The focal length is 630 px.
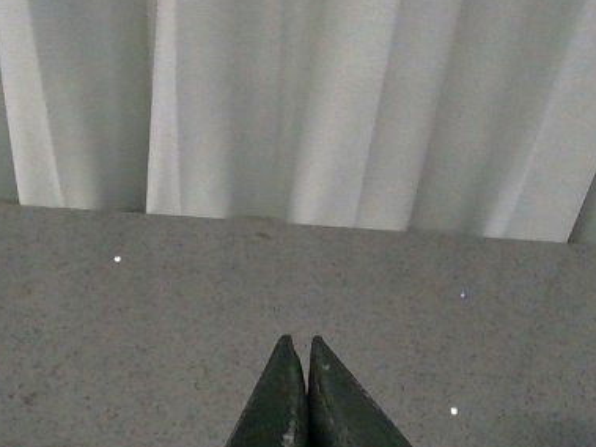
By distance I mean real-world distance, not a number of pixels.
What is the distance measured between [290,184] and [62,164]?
0.226 meters

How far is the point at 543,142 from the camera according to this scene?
58.9 centimetres

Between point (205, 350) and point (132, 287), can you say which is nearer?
point (205, 350)

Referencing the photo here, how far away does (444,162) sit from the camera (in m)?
0.633

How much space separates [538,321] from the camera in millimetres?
551

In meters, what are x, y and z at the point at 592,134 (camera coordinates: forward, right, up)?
(0.589, 0.262, 0.080)

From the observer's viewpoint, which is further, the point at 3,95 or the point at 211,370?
the point at 3,95

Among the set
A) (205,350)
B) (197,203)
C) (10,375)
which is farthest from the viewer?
(197,203)

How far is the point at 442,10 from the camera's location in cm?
52.8

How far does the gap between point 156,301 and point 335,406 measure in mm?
459

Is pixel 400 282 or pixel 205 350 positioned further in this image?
pixel 400 282

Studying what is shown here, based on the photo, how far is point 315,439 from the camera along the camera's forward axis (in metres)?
0.083

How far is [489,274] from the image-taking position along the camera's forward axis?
0.605 metres

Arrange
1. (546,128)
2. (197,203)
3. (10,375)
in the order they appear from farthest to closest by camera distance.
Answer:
(197,203) > (546,128) > (10,375)

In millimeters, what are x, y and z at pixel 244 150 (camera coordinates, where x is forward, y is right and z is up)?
(617, -53, 72)

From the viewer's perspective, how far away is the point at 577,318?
1.835 ft

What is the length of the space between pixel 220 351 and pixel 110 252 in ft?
0.543

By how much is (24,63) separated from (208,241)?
0.760ft

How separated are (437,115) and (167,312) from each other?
30.5cm

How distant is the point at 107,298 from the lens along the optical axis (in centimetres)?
51.7

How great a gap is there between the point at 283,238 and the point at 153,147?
0.155 m

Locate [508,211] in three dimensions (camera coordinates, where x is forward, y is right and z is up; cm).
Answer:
(64.1, 20.6, 1.2)

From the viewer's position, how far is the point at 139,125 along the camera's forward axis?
61.6 cm
